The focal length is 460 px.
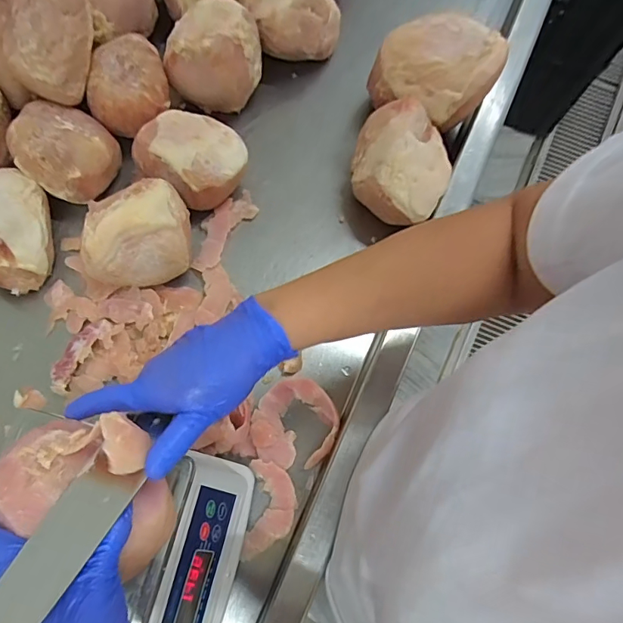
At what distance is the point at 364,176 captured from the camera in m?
0.603

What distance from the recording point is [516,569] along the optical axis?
0.206m

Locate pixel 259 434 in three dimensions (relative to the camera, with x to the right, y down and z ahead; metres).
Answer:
(-0.064, 0.147, 0.516)

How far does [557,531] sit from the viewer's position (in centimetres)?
20.1

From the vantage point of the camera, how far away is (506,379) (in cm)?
28.2

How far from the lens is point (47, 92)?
1.953 feet

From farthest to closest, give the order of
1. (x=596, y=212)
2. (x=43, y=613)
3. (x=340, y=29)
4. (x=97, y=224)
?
1. (x=340, y=29)
2. (x=97, y=224)
3. (x=596, y=212)
4. (x=43, y=613)

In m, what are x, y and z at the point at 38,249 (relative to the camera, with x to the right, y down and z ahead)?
(-0.352, -0.077, 0.557)

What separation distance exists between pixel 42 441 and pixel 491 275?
1.129 feet

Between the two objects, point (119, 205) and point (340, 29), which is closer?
point (119, 205)

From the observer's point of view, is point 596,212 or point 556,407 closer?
point 556,407

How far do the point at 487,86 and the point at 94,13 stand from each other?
0.505 metres

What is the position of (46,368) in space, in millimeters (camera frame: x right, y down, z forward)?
(-342, 73, 533)

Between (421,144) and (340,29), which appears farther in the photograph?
(340,29)

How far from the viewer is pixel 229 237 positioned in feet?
2.059

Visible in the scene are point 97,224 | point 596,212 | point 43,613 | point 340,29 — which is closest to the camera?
point 43,613

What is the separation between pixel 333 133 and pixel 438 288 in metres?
0.418

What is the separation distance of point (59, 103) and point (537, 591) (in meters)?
0.713

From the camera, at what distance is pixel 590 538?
0.618 ft

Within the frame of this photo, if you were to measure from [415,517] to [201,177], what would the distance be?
0.469 m

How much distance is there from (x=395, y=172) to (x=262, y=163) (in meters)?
0.189

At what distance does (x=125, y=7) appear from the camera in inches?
27.06

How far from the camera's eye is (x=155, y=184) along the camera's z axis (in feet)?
1.757
